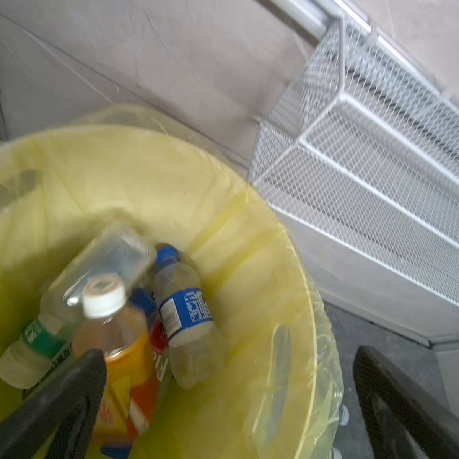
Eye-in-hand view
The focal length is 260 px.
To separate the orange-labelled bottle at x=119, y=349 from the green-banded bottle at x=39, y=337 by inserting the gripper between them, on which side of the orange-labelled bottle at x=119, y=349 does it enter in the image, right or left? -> left
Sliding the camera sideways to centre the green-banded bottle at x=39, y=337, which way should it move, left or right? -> left
